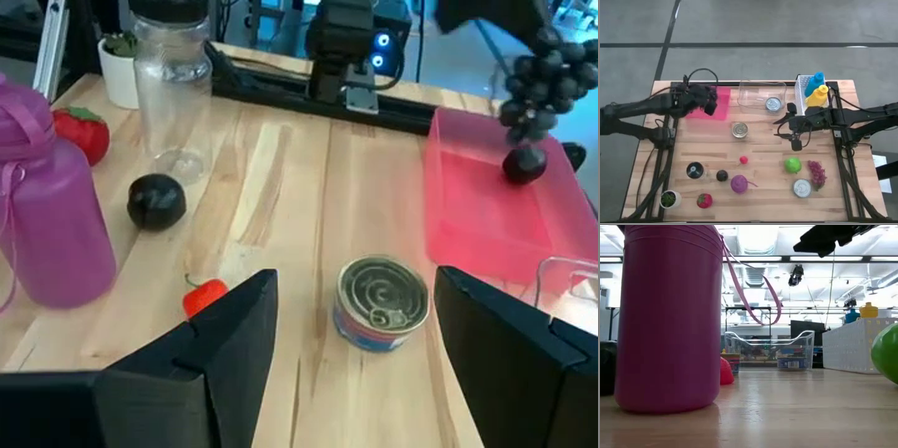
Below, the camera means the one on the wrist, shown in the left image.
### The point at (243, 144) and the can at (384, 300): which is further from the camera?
Looks like the point at (243, 144).

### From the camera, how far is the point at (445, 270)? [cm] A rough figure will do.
I'd estimate 10 cm.

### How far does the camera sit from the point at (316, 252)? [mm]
About 438 mm from the camera.

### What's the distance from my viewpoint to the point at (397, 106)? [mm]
It's roughly 657 mm from the lens.

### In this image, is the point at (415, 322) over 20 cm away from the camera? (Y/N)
Y

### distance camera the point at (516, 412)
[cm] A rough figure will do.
Roughly 7 cm from the viewpoint.

